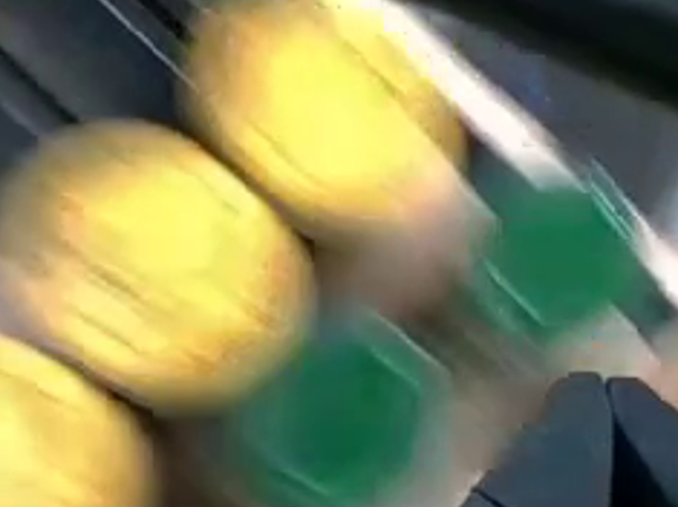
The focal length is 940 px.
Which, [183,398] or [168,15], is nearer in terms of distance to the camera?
[183,398]

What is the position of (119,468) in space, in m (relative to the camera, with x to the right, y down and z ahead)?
(-0.040, 0.041, 0.187)

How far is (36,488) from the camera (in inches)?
7.17

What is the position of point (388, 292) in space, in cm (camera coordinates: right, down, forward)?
(1.1, 0.8, 19.9)

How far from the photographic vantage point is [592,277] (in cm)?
19.6

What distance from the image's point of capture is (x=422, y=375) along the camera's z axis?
0.625 ft

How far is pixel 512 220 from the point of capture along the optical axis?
198mm

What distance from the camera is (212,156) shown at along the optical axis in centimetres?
20.2

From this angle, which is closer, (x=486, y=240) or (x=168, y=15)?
(x=486, y=240)

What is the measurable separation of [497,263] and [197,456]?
7.2cm

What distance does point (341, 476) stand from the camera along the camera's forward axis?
186 millimetres

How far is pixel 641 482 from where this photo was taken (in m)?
0.077

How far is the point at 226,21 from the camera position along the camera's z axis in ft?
0.669

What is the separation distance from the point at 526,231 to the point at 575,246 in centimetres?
1.1

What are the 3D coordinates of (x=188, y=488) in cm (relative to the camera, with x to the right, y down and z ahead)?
(-2.8, 4.6, 19.0)

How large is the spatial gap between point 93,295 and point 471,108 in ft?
0.291

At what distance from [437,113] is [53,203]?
80 millimetres

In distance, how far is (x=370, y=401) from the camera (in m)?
0.189

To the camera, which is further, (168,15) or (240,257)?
(168,15)

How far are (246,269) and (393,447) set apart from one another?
0.152 feet

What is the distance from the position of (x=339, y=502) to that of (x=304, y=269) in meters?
0.049
